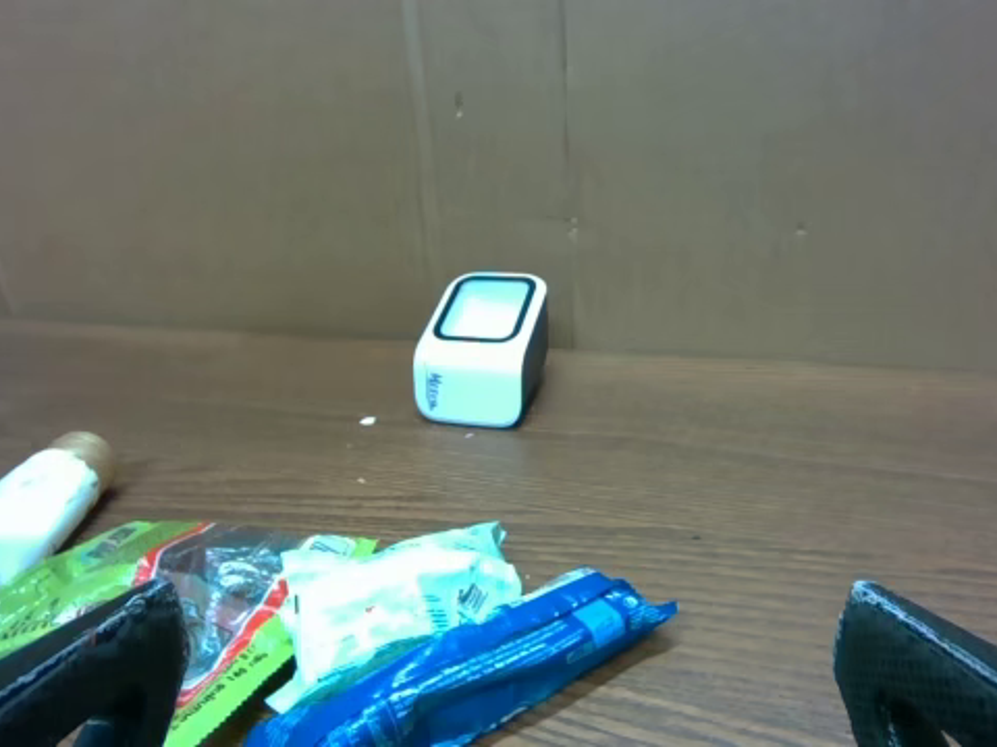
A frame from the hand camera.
Of the two upright gridlines in a rule-of-thirds overlay, which one, right or left, is more distant from the white tube? Answer in JSON.
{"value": "right"}
To slide the white tube toward the blue wrapper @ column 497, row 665, which way do I push it, right or left, from the camera's view? Answer in JSON.
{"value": "right"}
If the picture stays fixed, which way must the frame move to put the green snack bag @ column 229, row 563 in the centre, right or left? Answer in JSON.
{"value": "left"}
